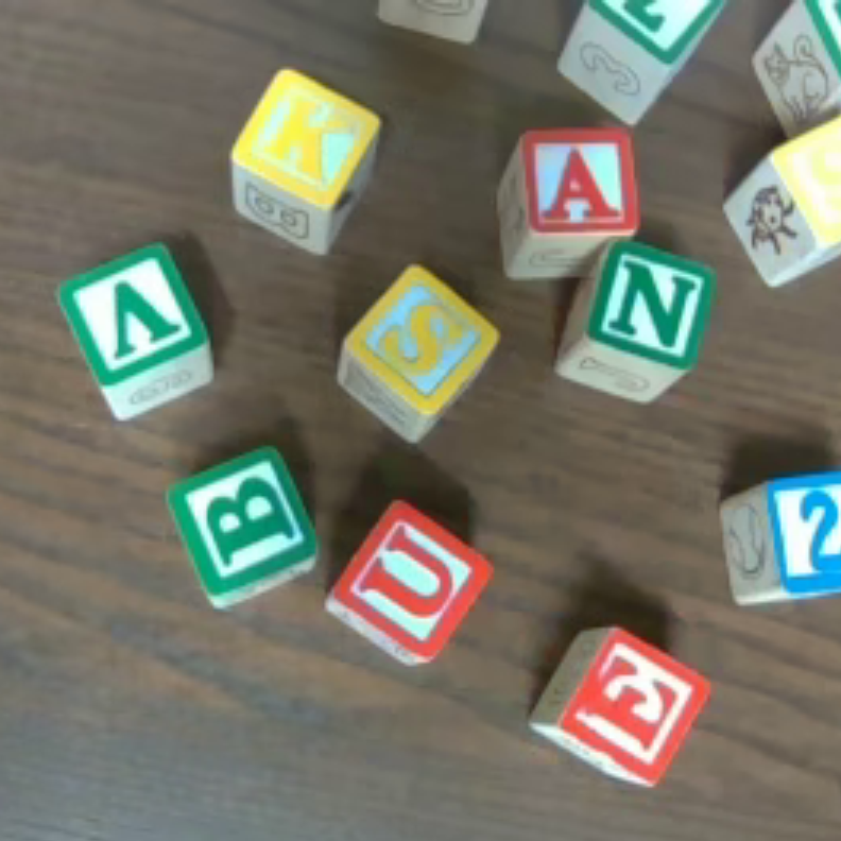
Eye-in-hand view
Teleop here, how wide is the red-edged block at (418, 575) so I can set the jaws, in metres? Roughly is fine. 0.03 m
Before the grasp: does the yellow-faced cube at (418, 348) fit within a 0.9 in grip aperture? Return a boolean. false
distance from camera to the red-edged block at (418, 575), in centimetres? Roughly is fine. 26 cm
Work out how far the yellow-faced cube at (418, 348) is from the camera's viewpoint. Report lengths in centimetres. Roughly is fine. 26 cm
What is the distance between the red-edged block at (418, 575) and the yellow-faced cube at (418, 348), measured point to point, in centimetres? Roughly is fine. 6 cm
